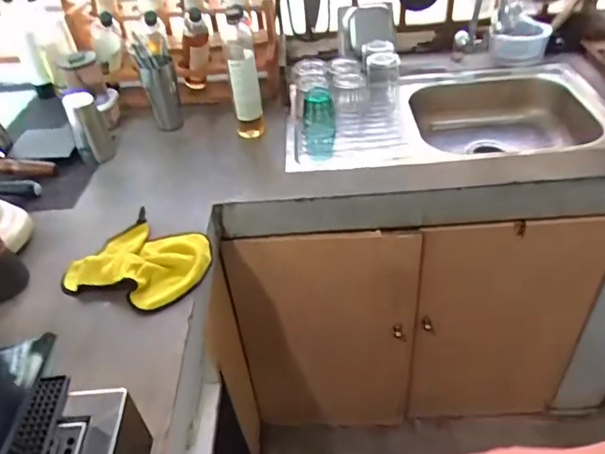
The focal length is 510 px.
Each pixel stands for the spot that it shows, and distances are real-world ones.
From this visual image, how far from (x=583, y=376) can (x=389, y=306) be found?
609 millimetres

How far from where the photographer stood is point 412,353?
50.58 inches

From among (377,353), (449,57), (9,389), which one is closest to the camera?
(9,389)

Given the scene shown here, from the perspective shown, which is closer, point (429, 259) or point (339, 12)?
point (429, 259)

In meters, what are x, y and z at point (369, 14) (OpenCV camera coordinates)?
(0.186, -0.589, 1.407)

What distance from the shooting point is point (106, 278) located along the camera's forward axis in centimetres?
80.8

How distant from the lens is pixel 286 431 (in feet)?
4.481

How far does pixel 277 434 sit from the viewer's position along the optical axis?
4.464 ft

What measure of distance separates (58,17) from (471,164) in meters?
1.120

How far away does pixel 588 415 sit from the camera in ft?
4.727

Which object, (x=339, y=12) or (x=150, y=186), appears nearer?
(x=150, y=186)

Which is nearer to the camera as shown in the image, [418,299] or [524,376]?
[418,299]

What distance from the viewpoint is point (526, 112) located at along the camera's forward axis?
1.390 m

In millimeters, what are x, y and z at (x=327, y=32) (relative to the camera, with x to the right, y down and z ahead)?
(74, -568, 1484)

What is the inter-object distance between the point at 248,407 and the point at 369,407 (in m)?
0.329

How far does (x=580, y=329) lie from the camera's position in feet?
4.099

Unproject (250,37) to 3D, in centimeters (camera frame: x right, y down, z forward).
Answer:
(-11.3, -40.9, 109.8)

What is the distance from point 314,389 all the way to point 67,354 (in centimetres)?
74.9

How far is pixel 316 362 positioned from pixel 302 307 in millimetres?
193

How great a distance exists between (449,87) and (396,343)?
0.701 m

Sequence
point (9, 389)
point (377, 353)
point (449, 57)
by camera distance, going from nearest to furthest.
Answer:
point (9, 389) → point (377, 353) → point (449, 57)

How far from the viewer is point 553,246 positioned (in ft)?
3.515

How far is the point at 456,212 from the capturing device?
3.319 feet
